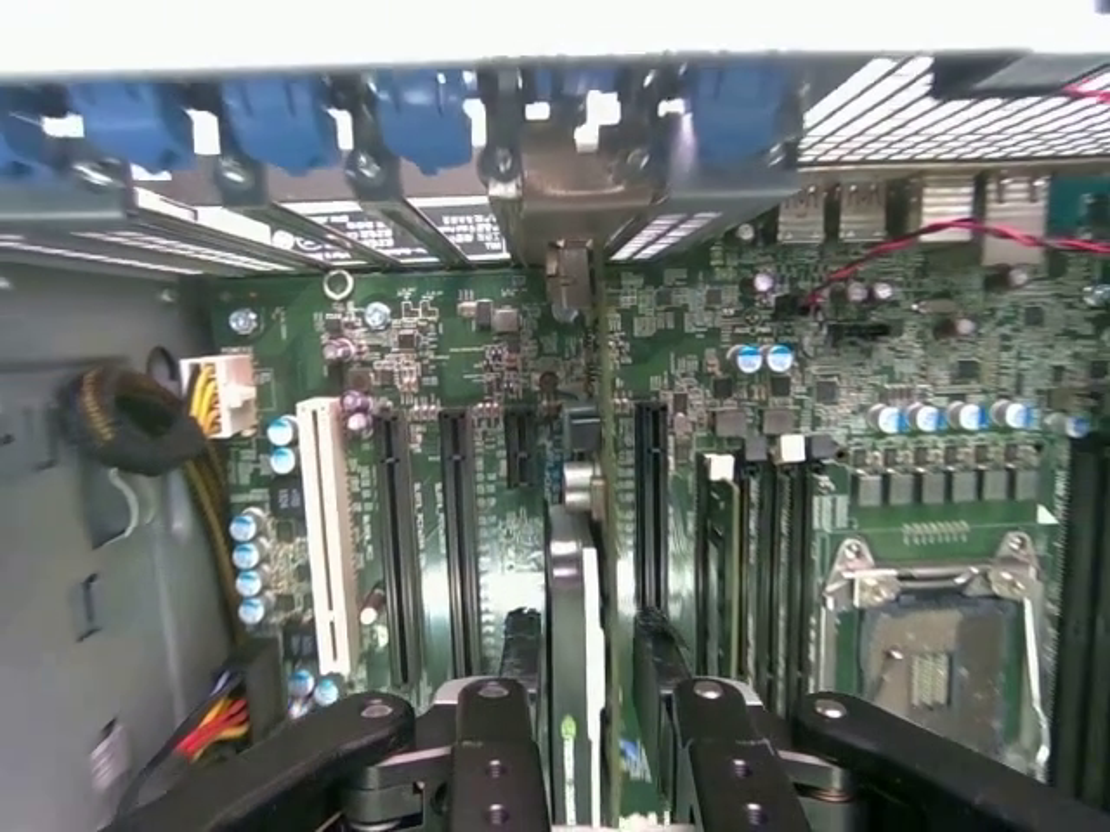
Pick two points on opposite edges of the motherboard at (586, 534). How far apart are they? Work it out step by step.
Real size: about 27.0 cm
Edge pixels: (236, 565), (1067, 493)
Size in the image = sqrt((1067 - 236)^2 + (565 - 493)^2) = 834 px
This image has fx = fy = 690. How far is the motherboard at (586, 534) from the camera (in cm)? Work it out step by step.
Distance = focal length * real size / size in the image = 690 * 27.0 / 834 = 22.3 cm
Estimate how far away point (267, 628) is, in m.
0.221
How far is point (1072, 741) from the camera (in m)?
0.233
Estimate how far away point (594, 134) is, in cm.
10.2
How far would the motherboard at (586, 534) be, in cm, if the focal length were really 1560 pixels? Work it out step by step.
Distance = focal length * real size / size in the image = 1560 * 27.0 / 834 = 50.5 cm
